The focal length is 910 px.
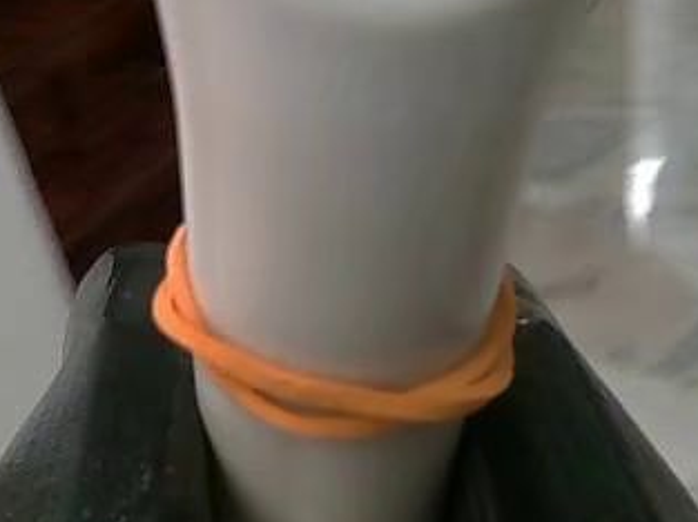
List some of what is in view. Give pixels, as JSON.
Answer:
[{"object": "broom handle", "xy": [342, 253]}, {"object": "orange rubber band", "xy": [331, 382]}]

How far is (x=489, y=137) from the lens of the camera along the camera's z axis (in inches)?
3.25

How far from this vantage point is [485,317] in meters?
0.066

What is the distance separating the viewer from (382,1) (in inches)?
2.75

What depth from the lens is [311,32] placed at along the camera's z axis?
0.071 meters

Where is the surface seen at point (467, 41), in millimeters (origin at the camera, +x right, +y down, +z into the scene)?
(9, -17, 73)

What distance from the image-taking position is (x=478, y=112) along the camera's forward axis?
7.9 cm

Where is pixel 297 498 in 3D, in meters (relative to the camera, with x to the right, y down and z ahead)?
(-0.004, 0.017, 0.065)

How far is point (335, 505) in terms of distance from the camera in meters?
0.066

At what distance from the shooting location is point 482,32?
0.073 metres

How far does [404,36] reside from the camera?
7.1 cm
